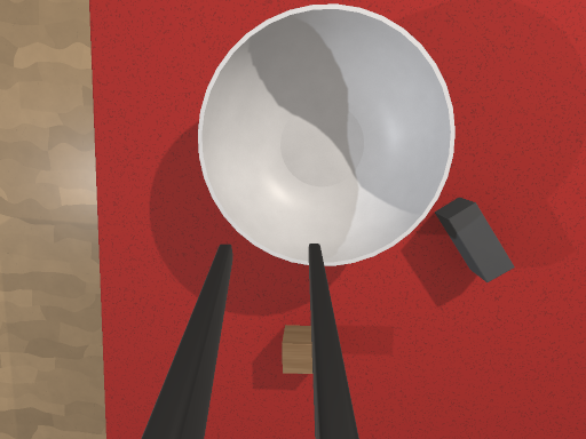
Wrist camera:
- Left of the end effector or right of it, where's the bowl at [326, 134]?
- Right, as far as I can tell.
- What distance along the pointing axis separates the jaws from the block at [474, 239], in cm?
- The block at [474, 239]: 11.7 cm.
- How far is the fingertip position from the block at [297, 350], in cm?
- 21.0 cm.
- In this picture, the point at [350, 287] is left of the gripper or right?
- Confirmed: right.
